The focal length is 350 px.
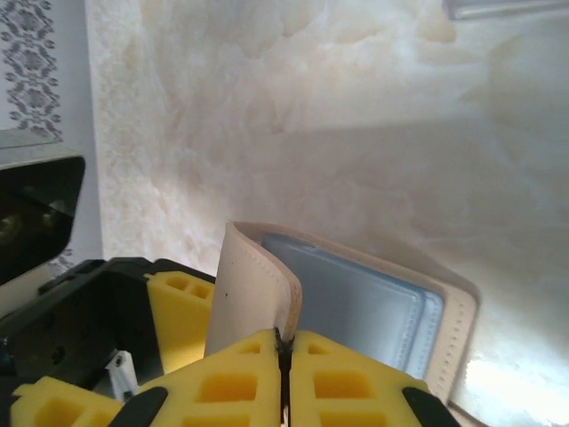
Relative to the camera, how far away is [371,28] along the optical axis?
0.414ft

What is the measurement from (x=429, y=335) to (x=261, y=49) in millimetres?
154

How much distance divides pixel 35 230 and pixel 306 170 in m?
0.108

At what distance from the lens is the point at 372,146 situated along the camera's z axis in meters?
0.131

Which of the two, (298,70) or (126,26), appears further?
(126,26)

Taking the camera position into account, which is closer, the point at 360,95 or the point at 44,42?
the point at 360,95

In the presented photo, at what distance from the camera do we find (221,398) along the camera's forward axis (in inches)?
2.78

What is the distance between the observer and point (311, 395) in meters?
0.061

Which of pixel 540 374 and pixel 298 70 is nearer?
pixel 540 374

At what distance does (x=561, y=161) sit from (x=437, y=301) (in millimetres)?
53

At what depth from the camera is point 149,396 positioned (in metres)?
0.061

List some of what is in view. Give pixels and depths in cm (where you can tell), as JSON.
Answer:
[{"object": "tan wallet", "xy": [356, 312]}, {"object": "pale marbled table", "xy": [356, 134], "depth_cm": 13.7}]

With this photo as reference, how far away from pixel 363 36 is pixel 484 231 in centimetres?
8.2

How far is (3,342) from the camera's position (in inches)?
4.39

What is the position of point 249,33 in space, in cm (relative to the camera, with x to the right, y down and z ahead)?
(-1.9, -9.9, 18.7)

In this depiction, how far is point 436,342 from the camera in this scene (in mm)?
115

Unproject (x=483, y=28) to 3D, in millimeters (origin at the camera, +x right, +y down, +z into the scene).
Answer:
(56, -53, 97)

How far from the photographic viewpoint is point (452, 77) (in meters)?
0.105
